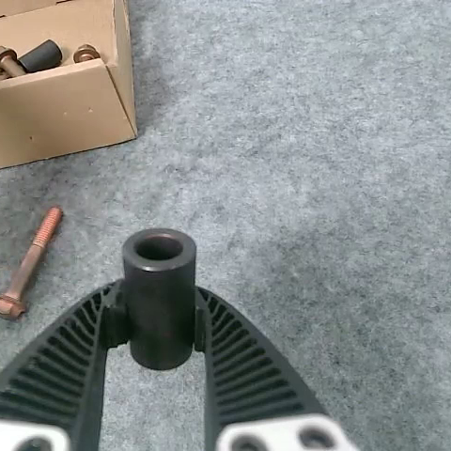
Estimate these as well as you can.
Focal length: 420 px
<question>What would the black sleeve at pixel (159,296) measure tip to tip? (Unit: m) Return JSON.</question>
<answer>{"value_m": 0.043}</answer>
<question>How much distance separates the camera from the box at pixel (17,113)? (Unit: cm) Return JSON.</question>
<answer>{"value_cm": 26.3}</answer>
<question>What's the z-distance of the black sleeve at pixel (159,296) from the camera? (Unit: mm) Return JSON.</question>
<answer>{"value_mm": 114}</answer>
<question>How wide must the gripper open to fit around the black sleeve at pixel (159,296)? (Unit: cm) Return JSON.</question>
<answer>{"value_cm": 2.0}</answer>
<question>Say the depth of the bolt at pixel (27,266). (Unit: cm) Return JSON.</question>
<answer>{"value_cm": 25.7}</answer>
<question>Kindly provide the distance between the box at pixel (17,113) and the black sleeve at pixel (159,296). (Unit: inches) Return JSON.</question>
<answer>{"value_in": 7.8}</answer>
